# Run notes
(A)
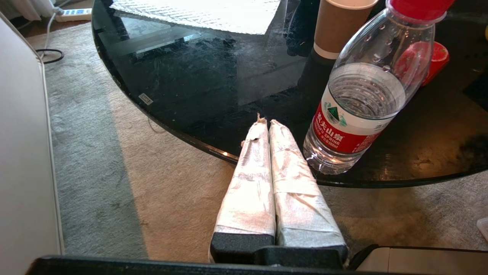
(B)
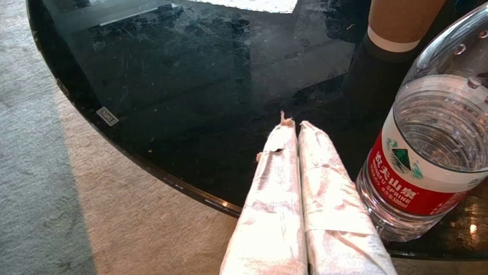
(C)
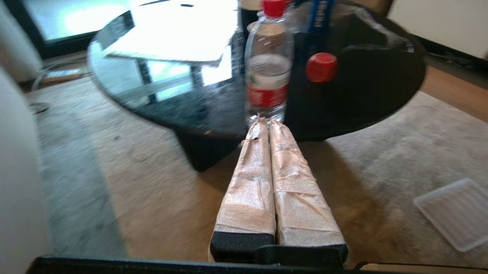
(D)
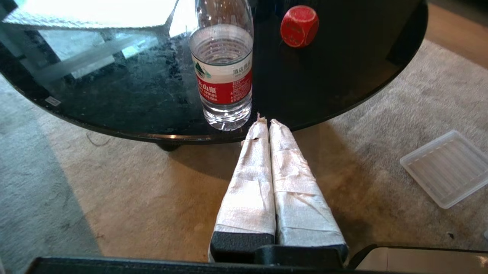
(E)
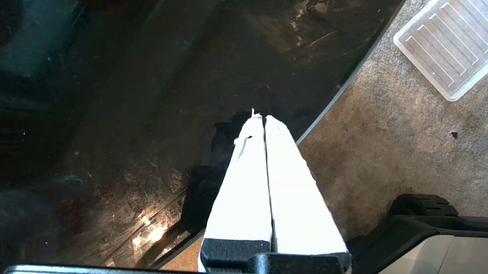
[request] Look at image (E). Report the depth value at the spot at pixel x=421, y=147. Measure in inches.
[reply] Looks like 22.8 inches.
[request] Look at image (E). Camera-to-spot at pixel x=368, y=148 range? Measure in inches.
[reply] Depth: 22.8 inches.
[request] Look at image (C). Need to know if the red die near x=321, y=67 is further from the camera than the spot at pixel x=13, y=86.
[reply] Nope.
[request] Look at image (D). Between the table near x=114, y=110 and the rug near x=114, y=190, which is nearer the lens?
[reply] I'd say the table.
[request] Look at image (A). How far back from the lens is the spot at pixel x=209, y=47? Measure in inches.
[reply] About 16.5 inches.
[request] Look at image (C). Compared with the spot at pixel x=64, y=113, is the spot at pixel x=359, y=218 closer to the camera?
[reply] Yep.
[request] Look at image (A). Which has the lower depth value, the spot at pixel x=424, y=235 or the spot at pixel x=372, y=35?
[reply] Closer: the spot at pixel x=372, y=35
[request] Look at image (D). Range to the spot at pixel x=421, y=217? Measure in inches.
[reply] The depth is 28.2 inches.
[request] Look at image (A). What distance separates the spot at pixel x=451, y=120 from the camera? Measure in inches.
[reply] Close to 13.6 inches.
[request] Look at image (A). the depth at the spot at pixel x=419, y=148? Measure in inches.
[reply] Roughly 12.7 inches from the viewpoint.
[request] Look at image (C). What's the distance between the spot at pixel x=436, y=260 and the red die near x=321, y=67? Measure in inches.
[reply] My estimate is 26.4 inches.
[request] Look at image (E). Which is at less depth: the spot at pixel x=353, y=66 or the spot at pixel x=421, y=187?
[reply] I'd say the spot at pixel x=353, y=66.
